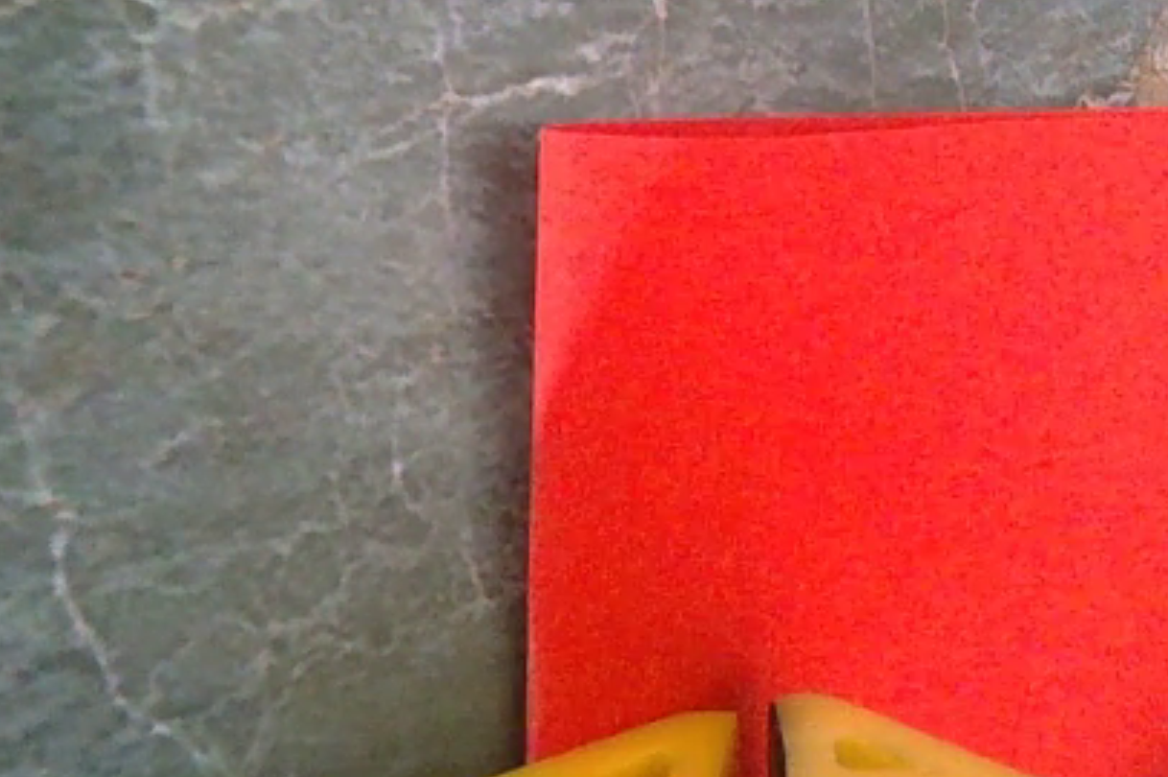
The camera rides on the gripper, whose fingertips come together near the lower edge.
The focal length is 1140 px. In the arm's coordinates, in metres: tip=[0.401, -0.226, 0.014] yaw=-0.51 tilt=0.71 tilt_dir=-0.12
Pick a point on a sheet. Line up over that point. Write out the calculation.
Sheet: pixel (910, 398)
Where the gripper would land: (737, 758)
Error right in the picture ≈ 0.016 m
Error up in the picture ≈ 0.029 m
Picture right, in the arm's axes = (cos(yaw), sin(yaw)) = (cos(-0.51), sin(-0.51)) = (0.873, -0.488)
Picture up, in the arm's axes = (-sin(yaw), cos(yaw)) = (0.488, 0.873)
Move = error right × picture right + error up × picture up = 0.016 × (0.873, -0.488) + 0.029 × (0.488, 0.873) = (0.028, 0.018) m
New position = tip + move = (0.401, -0.226) + (0.028, 0.018) = (0.429, -0.208) m
Length of the move = √(0.028² + 0.018²) = 0.033 m
Lined up already (within 0.02 m)? 0.033 ≥ 0.02, so no
